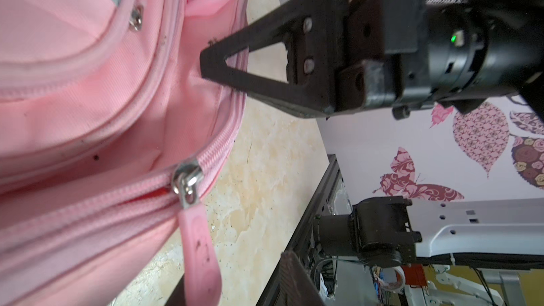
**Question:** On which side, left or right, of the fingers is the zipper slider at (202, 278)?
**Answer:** left

